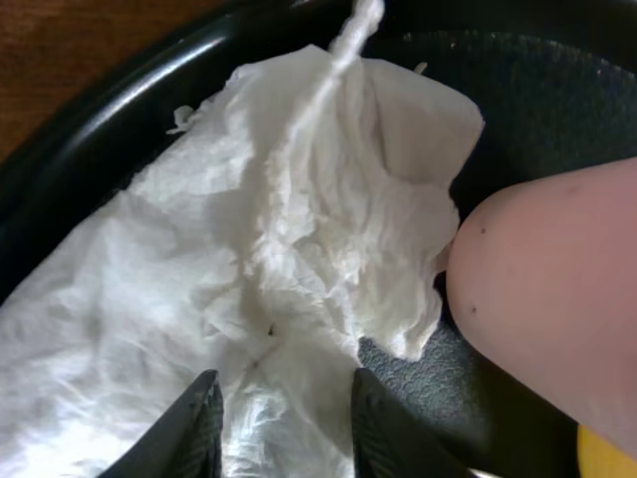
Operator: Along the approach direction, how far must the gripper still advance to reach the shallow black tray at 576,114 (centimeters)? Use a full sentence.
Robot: The shallow black tray at 576,114 lies ahead of the gripper tips, along the gripper axis, by 8.3 centimeters.
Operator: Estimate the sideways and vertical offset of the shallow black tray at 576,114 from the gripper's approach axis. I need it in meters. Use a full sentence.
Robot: In the gripper's own frame, pointing the fingers straight at the shallow black tray at 576,114 calls for a shift of 0.101 meters right and 0.046 meters up.
